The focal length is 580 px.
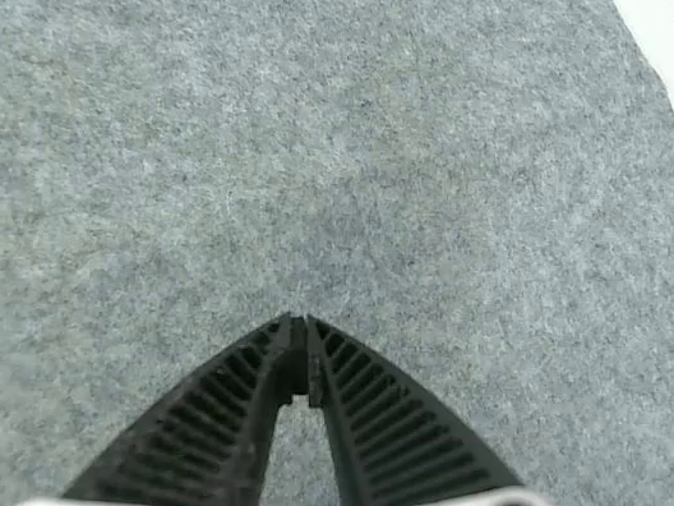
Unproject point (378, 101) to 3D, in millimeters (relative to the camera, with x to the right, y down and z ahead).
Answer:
(16, -58, 221)

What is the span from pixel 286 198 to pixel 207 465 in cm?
12.3

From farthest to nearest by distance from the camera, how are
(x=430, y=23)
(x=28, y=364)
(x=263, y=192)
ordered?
(x=430, y=23) → (x=263, y=192) → (x=28, y=364)

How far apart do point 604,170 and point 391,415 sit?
18.8 cm

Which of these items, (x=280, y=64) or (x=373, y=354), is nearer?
(x=373, y=354)

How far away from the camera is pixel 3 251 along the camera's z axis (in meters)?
0.17

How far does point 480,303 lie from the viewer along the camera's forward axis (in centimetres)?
21.4

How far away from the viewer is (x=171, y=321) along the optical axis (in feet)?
0.60

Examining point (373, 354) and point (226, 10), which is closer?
point (373, 354)

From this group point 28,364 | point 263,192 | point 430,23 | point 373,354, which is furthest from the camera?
point 430,23

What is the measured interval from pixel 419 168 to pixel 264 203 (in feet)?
0.20

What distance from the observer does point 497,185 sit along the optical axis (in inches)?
8.94

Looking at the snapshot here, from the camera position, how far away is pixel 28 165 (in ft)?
0.59

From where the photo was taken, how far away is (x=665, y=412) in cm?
22.9

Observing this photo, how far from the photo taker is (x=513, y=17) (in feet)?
0.81

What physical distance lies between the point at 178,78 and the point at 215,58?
0.02 metres

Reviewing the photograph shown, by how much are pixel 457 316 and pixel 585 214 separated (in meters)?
0.07

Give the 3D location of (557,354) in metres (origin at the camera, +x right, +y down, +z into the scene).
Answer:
(0.083, 0.038, 0.219)

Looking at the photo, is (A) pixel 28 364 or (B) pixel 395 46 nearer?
(A) pixel 28 364

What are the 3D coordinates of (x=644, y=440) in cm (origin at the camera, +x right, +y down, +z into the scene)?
(11.8, 7.2, 22.3)

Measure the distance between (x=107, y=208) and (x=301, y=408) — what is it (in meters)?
0.09

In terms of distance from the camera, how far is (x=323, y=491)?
0.18m

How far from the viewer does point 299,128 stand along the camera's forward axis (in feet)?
0.69
